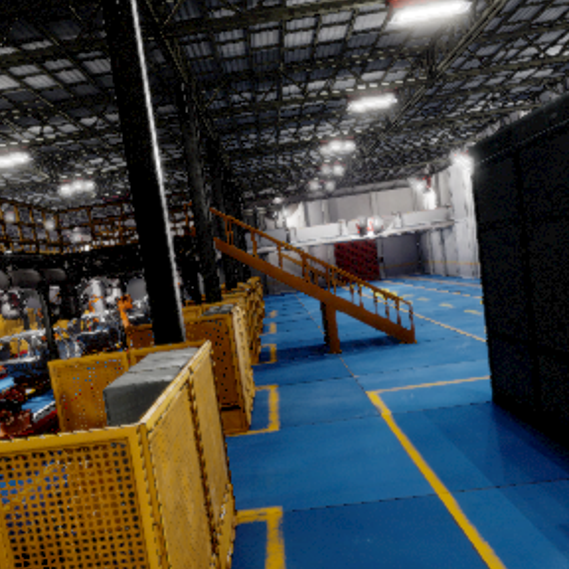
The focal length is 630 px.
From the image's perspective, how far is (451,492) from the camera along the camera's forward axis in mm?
7667

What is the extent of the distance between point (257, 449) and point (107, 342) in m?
19.3

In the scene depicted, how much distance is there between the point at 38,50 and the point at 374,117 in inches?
709

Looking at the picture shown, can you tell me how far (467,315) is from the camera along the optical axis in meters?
24.8

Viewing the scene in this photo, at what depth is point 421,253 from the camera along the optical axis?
59538mm

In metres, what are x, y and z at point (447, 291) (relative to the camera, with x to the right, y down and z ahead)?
(9.11, 0.55, 36.83)

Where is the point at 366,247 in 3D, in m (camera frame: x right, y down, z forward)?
(7.33, -3.12, 59.65)

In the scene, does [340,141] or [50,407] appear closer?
[50,407]

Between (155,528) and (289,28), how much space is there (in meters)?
16.5

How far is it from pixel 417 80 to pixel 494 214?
39.1 ft

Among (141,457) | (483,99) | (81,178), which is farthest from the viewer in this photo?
(483,99)

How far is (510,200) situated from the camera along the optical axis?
1000cm

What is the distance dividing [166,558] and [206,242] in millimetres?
13862

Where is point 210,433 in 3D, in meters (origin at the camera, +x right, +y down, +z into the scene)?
(-0.80, 1.59, 6.50)

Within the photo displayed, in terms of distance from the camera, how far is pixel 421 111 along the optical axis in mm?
32029

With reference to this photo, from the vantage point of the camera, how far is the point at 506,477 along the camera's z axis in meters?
7.98

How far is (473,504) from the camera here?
725 cm

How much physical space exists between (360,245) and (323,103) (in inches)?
1312

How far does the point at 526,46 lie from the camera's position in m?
23.3

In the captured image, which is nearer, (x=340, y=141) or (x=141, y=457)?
(x=141, y=457)

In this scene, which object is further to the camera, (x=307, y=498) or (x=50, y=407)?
(x=50, y=407)

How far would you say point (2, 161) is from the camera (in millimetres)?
21190

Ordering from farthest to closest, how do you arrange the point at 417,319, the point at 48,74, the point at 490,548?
1. the point at 417,319
2. the point at 48,74
3. the point at 490,548
